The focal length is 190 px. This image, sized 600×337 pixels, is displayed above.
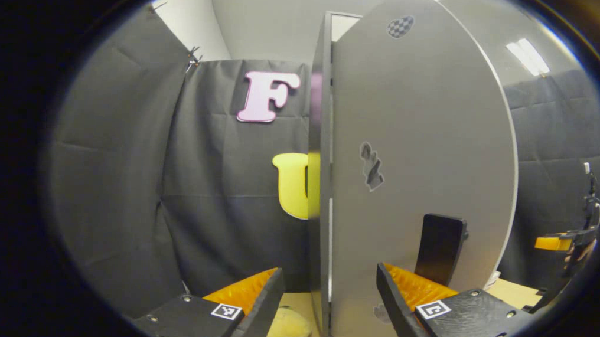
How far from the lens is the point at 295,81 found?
0.909 m

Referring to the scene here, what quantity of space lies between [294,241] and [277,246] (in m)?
0.084

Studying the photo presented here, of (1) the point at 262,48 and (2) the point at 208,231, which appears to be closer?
(2) the point at 208,231

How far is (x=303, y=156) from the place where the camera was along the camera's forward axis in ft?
2.755

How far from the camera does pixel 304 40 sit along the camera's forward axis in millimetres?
1848

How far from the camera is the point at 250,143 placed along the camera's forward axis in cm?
81.8

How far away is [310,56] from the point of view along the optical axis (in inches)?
86.32

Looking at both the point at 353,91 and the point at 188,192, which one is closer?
the point at 353,91

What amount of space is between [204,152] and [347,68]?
2.329 feet

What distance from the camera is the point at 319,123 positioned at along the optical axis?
323 mm

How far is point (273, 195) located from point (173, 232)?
0.516 m

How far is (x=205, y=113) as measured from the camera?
2.609 feet

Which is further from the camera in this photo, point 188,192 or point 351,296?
point 188,192

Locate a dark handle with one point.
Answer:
(439, 247)

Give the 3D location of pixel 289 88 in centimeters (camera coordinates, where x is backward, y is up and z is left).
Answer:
(-90.2, 47.2, 6.6)

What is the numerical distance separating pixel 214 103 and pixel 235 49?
188.0 cm

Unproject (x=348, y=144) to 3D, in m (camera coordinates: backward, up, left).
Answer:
(-0.269, 0.041, -0.071)

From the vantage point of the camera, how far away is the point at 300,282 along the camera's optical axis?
2.394 feet
